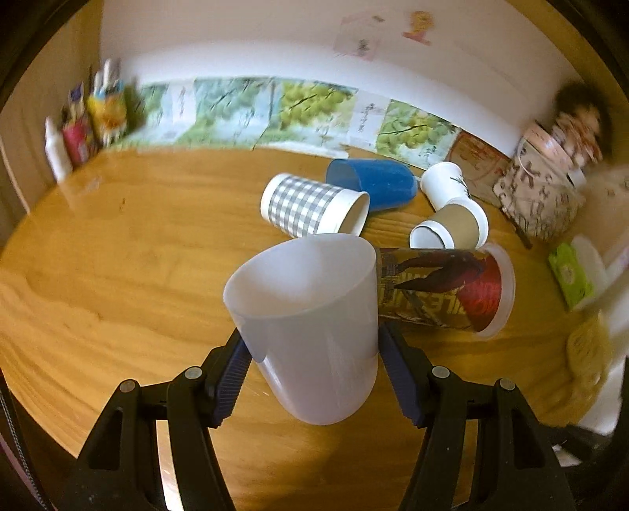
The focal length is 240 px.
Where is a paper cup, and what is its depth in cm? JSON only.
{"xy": [302, 206], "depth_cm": 19.0}
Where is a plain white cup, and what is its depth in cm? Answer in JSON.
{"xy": [306, 363], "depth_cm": 7.7}
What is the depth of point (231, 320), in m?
0.18
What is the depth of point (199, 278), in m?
0.19
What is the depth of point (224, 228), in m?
0.23
